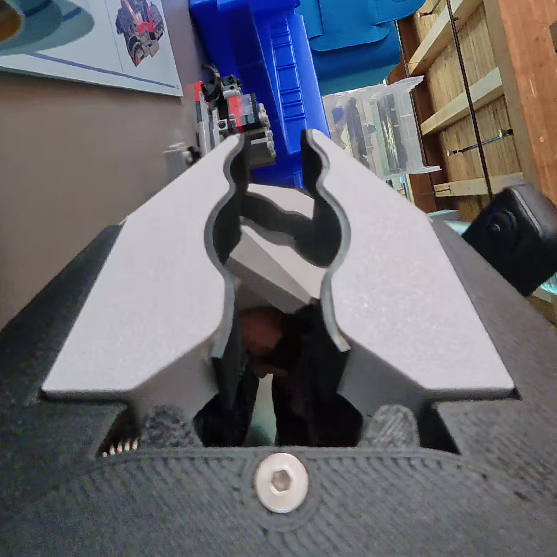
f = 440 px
Question: depth of point 494,403
Answer: around 6.8 centimetres

Question: depth of point 27,400
Answer: around 6.8 centimetres

Question: depth of point 370,103
Answer: around 184.4 centimetres

Question: depth of point 23,294
Answer: around 10.8 centimetres

Question: depth of point 27,135
Answer: around 11.2 centimetres

Question: depth of point 77,344
Answer: around 7.4 centimetres

Question: Need depth of point 288,24 from the camera.
Answer: around 57.1 centimetres

Question: Say how far point 23,294 is from point 370,103.
Answer: around 196.9 centimetres

